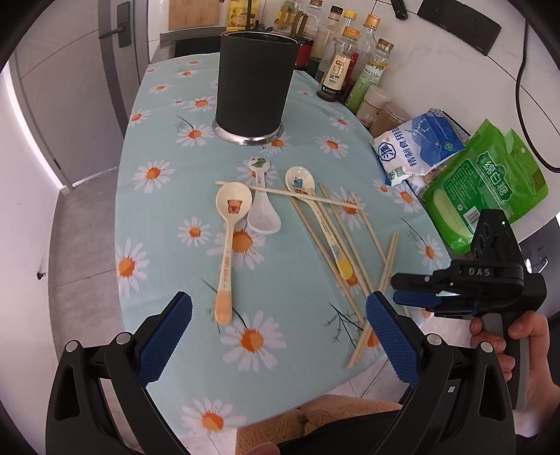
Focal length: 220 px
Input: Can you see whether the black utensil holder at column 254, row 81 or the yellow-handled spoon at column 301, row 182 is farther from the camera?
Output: the yellow-handled spoon
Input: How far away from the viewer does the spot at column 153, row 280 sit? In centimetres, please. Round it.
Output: approximately 19 cm
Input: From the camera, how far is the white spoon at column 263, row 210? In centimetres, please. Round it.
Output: approximately 25 cm
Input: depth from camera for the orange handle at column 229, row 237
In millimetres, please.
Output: approximately 222 mm
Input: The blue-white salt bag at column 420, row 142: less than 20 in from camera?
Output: yes
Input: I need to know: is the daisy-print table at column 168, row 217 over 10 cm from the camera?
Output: yes
